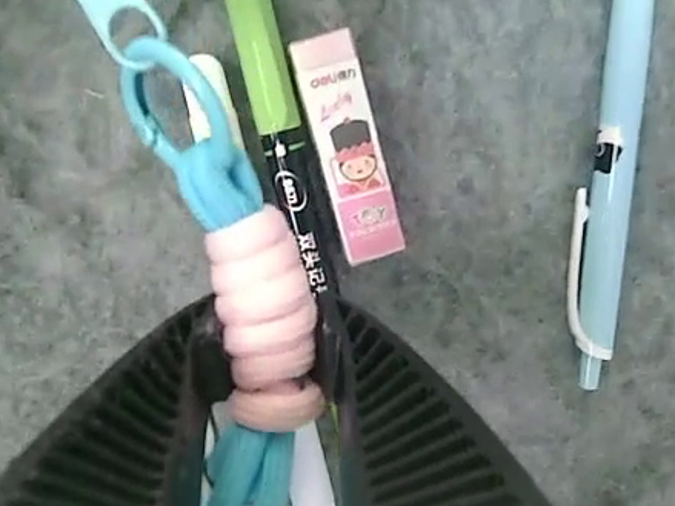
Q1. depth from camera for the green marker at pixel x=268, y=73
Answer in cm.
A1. ~17.2 cm

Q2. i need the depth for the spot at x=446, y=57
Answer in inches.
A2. ~7.5 in

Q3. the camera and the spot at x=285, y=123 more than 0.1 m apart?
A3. Yes

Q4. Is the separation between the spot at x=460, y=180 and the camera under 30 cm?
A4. Yes

